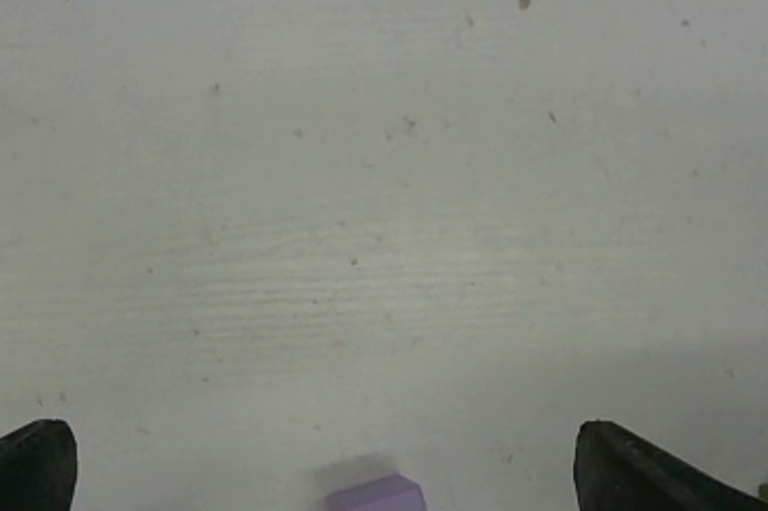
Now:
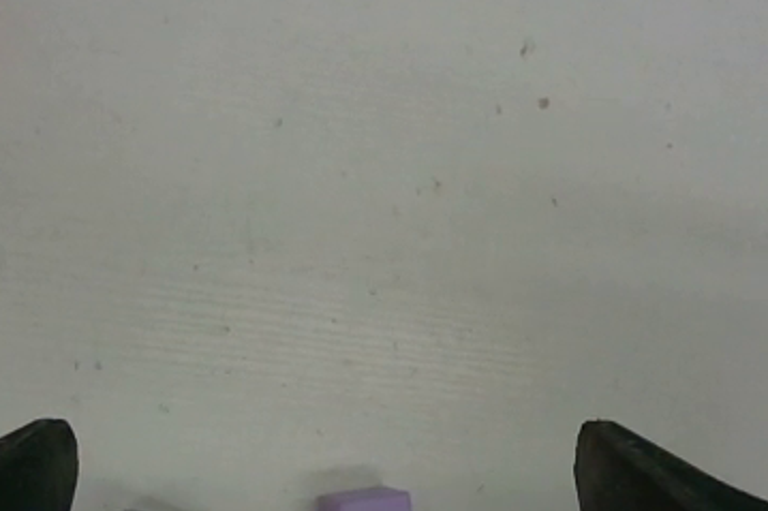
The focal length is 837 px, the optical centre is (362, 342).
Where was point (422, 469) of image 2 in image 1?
[439, 448]
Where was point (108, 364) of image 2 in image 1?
[72, 393]
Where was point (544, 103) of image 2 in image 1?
[524, 3]
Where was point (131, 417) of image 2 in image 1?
[108, 446]
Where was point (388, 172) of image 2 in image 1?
[350, 121]
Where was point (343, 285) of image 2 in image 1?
[318, 260]
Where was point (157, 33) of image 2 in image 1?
[60, 13]
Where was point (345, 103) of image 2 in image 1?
[288, 51]
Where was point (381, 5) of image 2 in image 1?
out of view
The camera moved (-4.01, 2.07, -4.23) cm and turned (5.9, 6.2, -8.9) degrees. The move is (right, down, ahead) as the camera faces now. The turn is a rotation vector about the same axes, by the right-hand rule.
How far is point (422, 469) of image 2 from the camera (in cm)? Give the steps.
Match in image 1: (439, 448)
Lens distortion: small
With the camera's turn undone = (439, 448) rotated by (-5.9, -6.2, 8.9) degrees = (325, 540)
Parallax in x = 325 - 422 = -97 px
Pixels from centre = 325 - 362 = -37 px
Depth = (focal length × move right - pixels from centre × move ahead) / parallax = (837 × (-4.01) - (-37) × (-4.23)) / (-97) = (-3356.37 - 156.51) / (-97) = -3512.88 / (-97) = 36.2 cm
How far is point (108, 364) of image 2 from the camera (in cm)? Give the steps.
Match in image 1: (72, 393)
Lens distortion: small
With the camera's turn undone = (72, 393) rotated by (-5.9, -6.2, 8.9) degrees = (-48, 429)
Parallax in x = -48 - 108 = -156 px
Pixels from centre = -48 - 362 = -410 px
Depth = (focal length × move right - pixels from centre × move ahead) / parallax = (837 × (-4.01) - (-410) × (-4.23)) / (-156) = (-3356.37 - 1734.3) / (-156) = -5090.67 / (-156) = 32.6 cm
